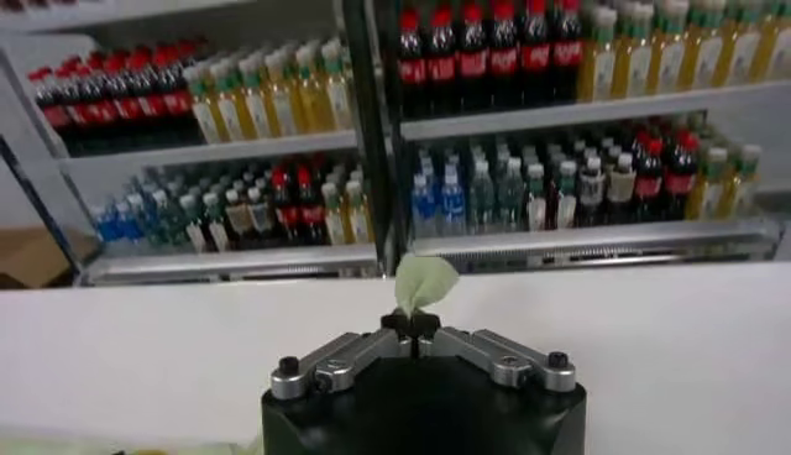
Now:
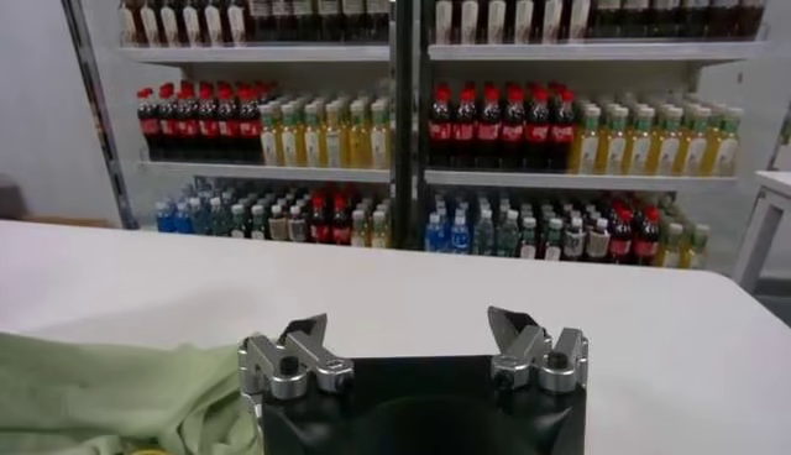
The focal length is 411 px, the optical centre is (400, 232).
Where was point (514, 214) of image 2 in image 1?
[516, 163]
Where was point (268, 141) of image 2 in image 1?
[204, 114]
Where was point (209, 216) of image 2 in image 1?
[157, 215]
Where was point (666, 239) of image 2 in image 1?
[705, 169]
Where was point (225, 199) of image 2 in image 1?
[172, 191]
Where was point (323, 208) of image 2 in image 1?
[286, 187]
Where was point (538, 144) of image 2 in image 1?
[538, 71]
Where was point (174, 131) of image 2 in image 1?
[87, 118]
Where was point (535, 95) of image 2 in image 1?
[529, 7]
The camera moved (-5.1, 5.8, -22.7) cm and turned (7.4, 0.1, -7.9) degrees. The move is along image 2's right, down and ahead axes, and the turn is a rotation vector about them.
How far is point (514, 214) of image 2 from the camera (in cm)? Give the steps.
Same point in image 1: (516, 163)
Lens distortion: small
With the camera's turn undone = (516, 163) rotated by (-7.4, -0.1, 7.9) degrees = (519, 233)
Disparity in y = 233 - 214 = 19 px
Pixels from centre = 233 - 232 = 1 px
Depth = (focal length * move down - pixels from centre * move ahead) / disparity = (411 * 5.8 - 1 * (-22.7)) / 19 = (2383.8 - (-22.7)) / 19 = 2406.5 / 19 = 126.7 cm
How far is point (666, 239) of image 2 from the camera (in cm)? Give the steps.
Same point in image 1: (705, 169)
Lens distortion: small
With the camera's turn undone = (705, 169) rotated by (-7.4, -0.1, 7.9) degrees = (705, 264)
Disparity in x = 705 - 666 = 39 px
Pixels from centre = 705 - 400 = 305 px
Depth = (focal length * move right - pixels from centre * move ahead) / disparity = (411 * (-5.1) - 305 * (-22.7)) / 39 = (-2096.1 - (-6923.5)) / 39 = 4827.4 / 39 = 123.8 cm
